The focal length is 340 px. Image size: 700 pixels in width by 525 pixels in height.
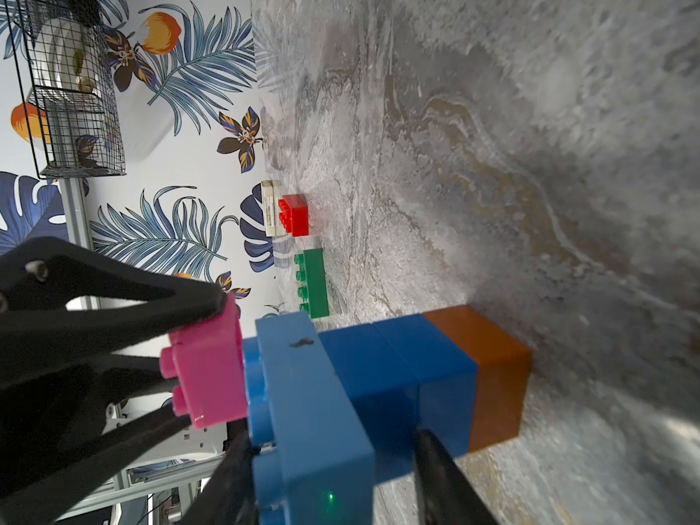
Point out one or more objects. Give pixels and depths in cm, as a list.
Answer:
- blue block (393, 377): 9.1 cm

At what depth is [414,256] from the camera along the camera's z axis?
0.162 meters

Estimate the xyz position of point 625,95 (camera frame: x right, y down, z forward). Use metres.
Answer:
(0.058, -0.033, 0.073)

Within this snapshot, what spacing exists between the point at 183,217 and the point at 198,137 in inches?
6.48

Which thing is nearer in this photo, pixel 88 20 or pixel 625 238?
pixel 625 238

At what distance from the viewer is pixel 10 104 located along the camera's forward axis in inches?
23.58

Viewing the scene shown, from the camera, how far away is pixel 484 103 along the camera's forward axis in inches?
4.33

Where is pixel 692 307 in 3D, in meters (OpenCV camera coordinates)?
(0.064, 0.008, 0.066)

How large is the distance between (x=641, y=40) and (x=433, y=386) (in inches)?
3.30

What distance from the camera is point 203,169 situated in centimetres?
73.2

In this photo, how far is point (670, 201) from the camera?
6.7 cm

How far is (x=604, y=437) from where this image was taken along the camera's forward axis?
85 millimetres

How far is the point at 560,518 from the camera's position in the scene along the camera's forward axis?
0.100 m

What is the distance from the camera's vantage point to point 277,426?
0.073 metres

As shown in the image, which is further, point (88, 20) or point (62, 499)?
point (88, 20)

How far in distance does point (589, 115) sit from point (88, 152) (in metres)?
0.772

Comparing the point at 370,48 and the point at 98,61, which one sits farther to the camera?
the point at 98,61

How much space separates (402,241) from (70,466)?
165 millimetres
